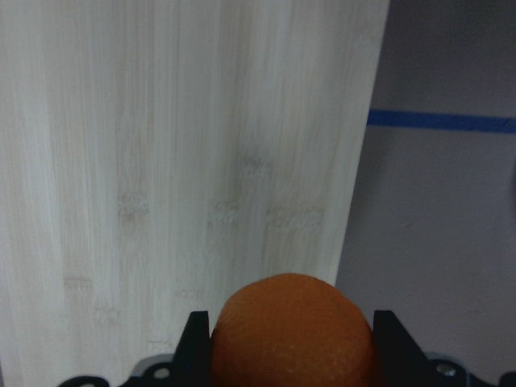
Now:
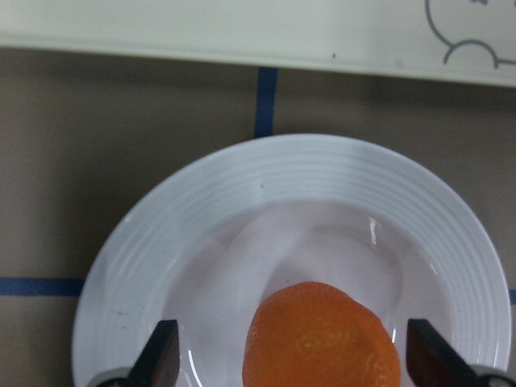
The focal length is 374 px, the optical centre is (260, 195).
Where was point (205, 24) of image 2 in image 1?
out of view
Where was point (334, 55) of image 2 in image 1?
out of view
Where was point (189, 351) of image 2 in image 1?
out of view
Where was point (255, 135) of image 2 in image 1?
out of view
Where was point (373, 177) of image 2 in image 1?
out of view
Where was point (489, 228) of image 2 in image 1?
out of view
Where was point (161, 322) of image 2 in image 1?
on the gripper
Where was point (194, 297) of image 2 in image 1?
out of view
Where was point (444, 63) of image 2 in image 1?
out of view
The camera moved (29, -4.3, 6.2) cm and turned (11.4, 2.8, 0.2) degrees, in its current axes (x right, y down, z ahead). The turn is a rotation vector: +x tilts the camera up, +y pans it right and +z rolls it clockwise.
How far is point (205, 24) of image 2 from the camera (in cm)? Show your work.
In image 1: out of view, so can't triangulate
Depth ≈ 18.2 cm
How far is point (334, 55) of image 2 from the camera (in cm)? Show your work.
In image 1: out of view, so can't triangulate
Depth ≈ 19.1 cm
